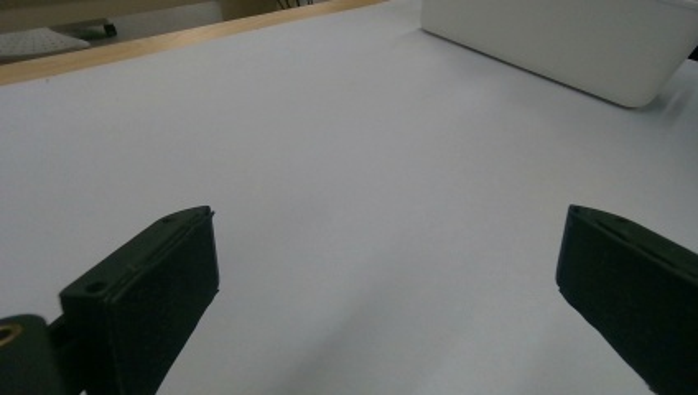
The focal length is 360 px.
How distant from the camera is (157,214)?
7.94 inches

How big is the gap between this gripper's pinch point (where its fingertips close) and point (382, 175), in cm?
13.1

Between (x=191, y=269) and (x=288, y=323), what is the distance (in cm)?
9.1

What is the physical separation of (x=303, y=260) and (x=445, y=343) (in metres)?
0.079

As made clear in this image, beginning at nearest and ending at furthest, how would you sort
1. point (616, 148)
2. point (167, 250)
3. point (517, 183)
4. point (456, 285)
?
point (167, 250), point (456, 285), point (517, 183), point (616, 148)

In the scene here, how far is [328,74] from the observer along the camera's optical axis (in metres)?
0.344

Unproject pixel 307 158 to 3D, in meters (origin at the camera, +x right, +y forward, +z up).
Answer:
(-0.029, 0.249, 0.027)

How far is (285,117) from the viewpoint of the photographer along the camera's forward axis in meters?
0.285

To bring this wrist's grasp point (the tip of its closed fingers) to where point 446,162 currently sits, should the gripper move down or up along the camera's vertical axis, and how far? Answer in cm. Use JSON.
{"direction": "up", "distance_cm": 3.3}

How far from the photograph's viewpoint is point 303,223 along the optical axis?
8.10 inches

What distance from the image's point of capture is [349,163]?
0.249 meters

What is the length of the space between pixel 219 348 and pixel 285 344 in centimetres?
2.8

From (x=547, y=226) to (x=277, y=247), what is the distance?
16.4cm

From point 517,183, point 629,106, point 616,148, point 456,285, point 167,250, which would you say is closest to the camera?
point 167,250

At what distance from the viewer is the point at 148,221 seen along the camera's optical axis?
198 millimetres

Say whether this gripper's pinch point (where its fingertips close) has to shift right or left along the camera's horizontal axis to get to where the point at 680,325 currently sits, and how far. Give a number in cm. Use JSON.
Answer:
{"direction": "right", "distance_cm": 4.9}

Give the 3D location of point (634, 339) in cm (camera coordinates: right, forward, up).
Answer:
(5.7, 7.1, -2.9)

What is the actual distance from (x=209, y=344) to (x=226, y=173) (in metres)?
0.114

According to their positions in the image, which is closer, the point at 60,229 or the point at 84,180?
the point at 60,229

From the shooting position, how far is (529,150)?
0.912ft

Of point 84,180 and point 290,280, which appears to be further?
point 84,180

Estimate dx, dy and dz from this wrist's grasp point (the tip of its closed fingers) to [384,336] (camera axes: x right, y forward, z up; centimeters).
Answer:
(0.6, 4.7, -5.5)

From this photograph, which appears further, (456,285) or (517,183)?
(517,183)

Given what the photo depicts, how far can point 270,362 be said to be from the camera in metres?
0.148

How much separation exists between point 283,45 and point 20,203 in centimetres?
27.7

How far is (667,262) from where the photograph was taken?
65 millimetres

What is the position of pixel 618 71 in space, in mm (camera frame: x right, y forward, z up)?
(248, 327, 116)
